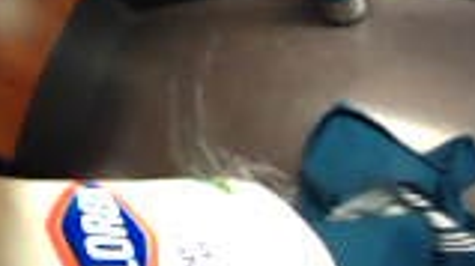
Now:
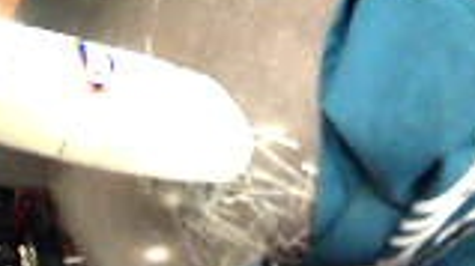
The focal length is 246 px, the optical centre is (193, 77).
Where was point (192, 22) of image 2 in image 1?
[233, 90]
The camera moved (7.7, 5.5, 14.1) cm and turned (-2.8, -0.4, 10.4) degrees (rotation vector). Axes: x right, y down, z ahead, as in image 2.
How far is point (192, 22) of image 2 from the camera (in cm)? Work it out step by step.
In image 1: (233, 90)
Lens distortion: small
Corrected for the turn = (233, 90) rotated by (2.8, 0.4, -10.4) degrees = (235, 70)
Shift in y = 70 - 22 = 48 px
Pixels from centre = 70 - 77 = -7 px
Depth = (focal length · move down - pixels from centre · move ahead) / shift = (246 · 5.5 - (-7) · 14.1) / 48 = (1353 - (-98.7)) / 48 = 1451.7 / 48 = 30.2 cm
